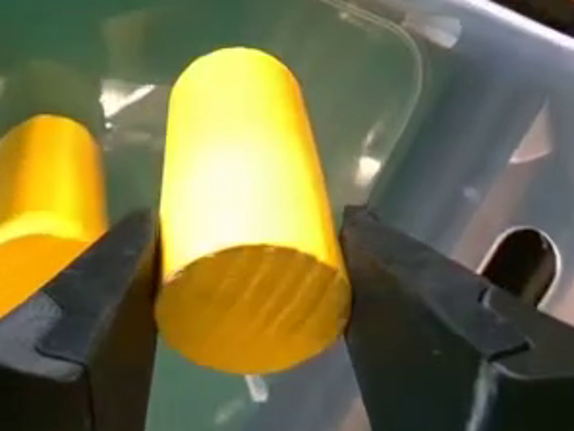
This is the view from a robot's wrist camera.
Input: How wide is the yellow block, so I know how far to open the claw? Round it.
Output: 3cm
